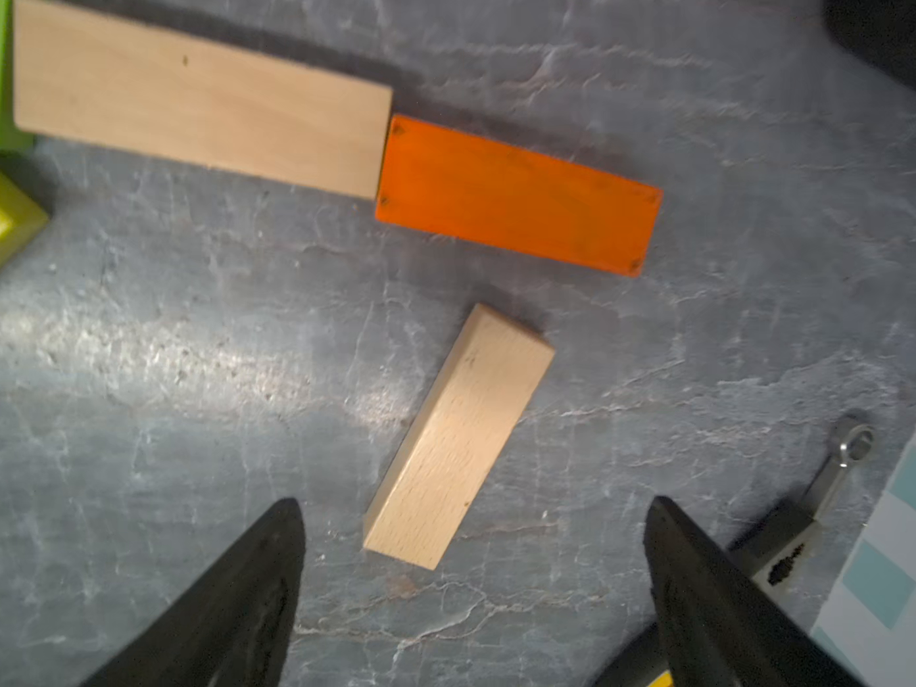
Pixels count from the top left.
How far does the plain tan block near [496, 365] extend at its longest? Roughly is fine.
4 inches.
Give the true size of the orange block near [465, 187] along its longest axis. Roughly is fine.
4 inches.
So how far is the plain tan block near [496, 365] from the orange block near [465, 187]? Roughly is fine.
2 inches.
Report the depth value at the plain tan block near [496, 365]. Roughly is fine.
6 inches.
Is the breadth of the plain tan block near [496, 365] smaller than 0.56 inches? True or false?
False.
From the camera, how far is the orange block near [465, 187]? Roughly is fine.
5 inches.
